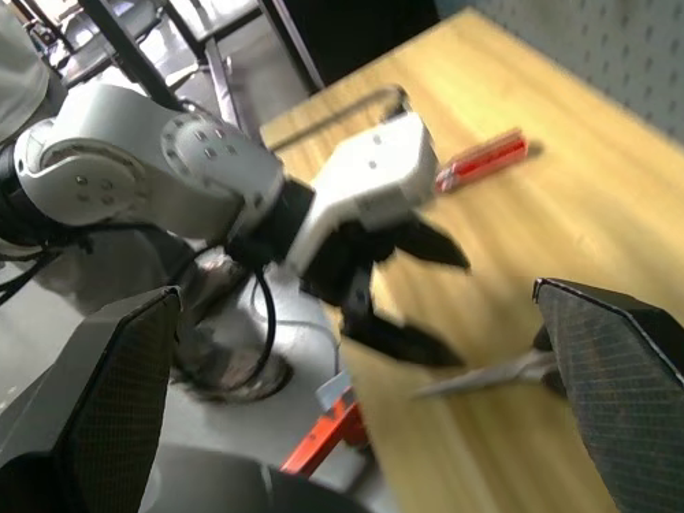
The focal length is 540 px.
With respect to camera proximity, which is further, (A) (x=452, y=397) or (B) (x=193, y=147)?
(A) (x=452, y=397)

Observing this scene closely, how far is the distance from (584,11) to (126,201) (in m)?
0.373

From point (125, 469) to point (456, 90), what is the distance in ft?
1.741

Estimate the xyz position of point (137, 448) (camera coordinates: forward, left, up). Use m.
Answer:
(0.079, 0.031, -0.029)

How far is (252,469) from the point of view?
0.368 m

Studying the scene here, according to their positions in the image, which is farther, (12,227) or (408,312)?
(408,312)

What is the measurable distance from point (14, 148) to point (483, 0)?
20.79 inches

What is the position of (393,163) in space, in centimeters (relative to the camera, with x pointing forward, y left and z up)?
(24.9, -2.3, 4.3)

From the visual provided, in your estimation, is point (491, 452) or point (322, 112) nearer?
point (491, 452)

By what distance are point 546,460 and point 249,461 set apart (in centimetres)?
19.4

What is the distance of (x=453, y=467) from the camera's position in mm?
323

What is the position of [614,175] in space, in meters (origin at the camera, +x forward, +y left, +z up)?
(0.402, -0.198, 0.059)

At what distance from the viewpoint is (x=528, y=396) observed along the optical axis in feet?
1.077

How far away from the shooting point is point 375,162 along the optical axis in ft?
0.841

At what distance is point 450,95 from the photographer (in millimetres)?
545

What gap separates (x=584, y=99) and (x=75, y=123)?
402 millimetres

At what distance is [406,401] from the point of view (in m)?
0.359

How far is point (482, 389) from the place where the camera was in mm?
343

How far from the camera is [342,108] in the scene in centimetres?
61.8

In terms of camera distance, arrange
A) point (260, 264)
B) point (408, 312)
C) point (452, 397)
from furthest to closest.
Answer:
point (408, 312), point (452, 397), point (260, 264)

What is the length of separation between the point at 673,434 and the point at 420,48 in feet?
2.031

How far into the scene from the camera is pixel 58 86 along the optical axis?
904 mm

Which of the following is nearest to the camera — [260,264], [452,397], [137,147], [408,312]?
[137,147]
